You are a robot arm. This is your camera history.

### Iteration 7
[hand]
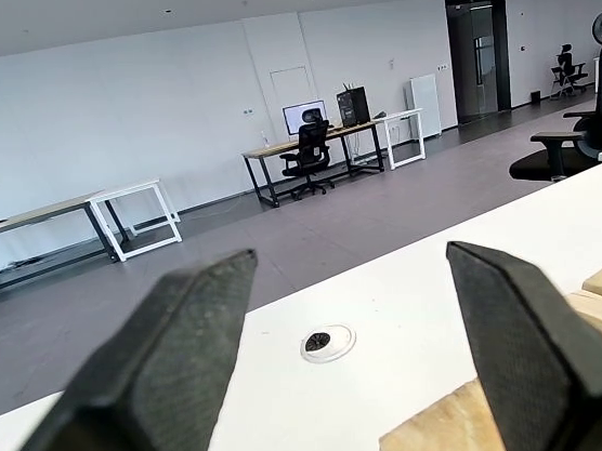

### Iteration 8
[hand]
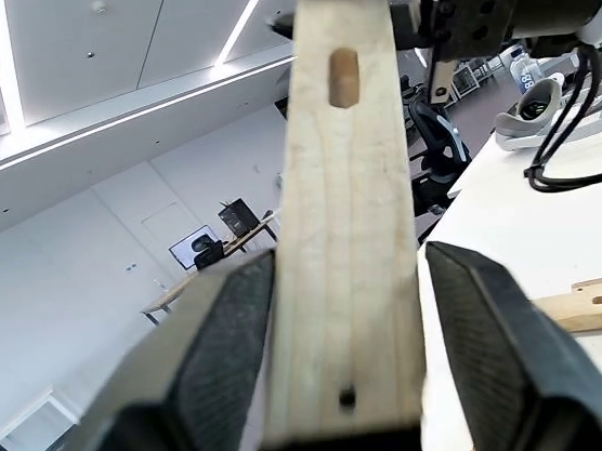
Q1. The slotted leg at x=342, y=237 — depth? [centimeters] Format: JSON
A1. {"answer_cm": 9.1}

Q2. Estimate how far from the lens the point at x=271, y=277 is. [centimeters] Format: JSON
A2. {"answer_cm": 9.0}

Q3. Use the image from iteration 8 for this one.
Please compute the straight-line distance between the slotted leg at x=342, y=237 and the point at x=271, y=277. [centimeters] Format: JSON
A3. {"answer_cm": 2.3}

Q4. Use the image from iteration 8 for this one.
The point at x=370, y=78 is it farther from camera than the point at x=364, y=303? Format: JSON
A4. {"answer": true}

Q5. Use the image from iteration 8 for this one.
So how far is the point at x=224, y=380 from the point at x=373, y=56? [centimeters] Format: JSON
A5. {"answer_cm": 11.1}

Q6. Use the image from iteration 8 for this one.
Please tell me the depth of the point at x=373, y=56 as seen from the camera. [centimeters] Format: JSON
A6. {"answer_cm": 11.6}

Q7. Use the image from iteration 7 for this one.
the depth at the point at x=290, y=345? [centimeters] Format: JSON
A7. {"answer_cm": 37.3}

